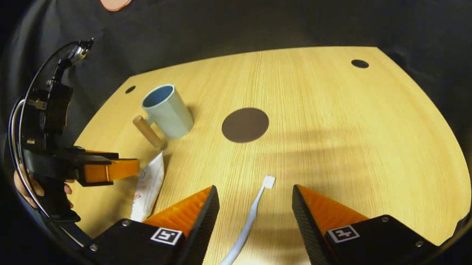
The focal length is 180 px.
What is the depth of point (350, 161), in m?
0.208
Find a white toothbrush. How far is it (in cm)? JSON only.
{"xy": [248, 224], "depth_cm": 17.1}
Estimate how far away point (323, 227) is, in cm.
7.2
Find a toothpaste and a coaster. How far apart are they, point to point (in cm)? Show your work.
Toothpaste: pixel (148, 186), depth: about 21.8 cm
Coaster: pixel (245, 125), depth: about 29.7 cm
Offset in the image plane: about 18.2 cm
Depth offset = 29.7 - 21.8 = 7.9 cm
Straight-line distance = sqrt(offset in the image plane^2 + depth offset^2) = sqrt(18.2^2 + 7.9^2) = 19.8 cm
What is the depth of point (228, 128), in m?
0.299
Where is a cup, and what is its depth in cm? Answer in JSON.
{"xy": [168, 111], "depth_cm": 26.3}
